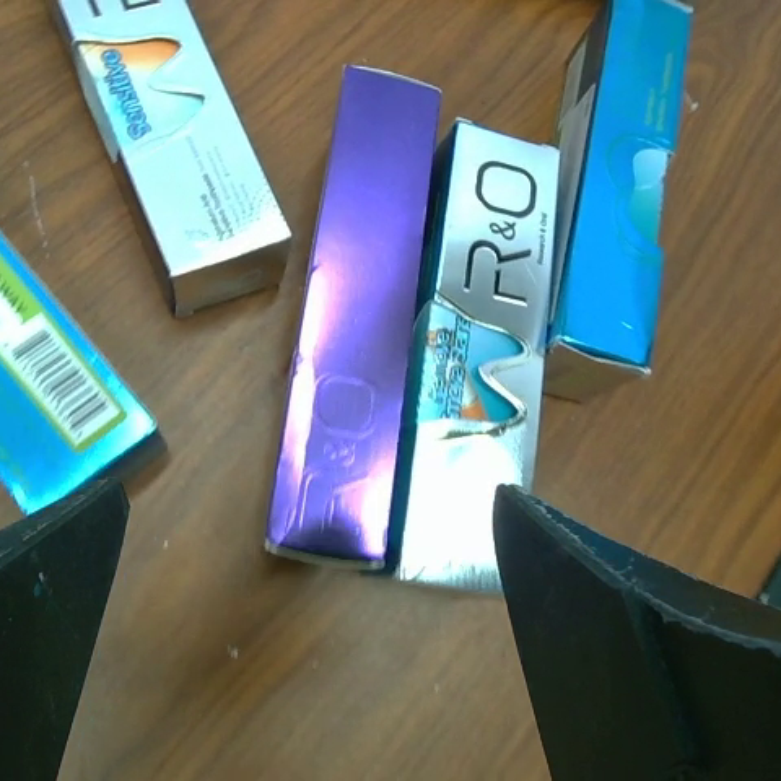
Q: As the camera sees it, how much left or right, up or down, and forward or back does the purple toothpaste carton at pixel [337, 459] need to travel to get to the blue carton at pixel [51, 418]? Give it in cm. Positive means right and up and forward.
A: [-9.1, 1.3, -0.7]
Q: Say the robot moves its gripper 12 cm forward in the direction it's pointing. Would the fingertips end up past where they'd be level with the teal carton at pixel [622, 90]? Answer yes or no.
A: no
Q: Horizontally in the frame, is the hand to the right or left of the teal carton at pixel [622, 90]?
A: left
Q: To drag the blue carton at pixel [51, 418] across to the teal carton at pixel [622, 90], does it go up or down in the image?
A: up
